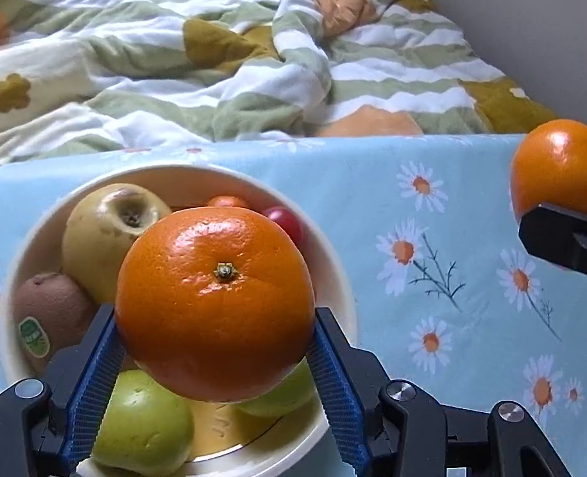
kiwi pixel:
(50, 311)
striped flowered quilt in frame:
YES
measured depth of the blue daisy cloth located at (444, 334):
27.5 cm
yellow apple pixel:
(108, 231)
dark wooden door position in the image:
dark wooden door not visible
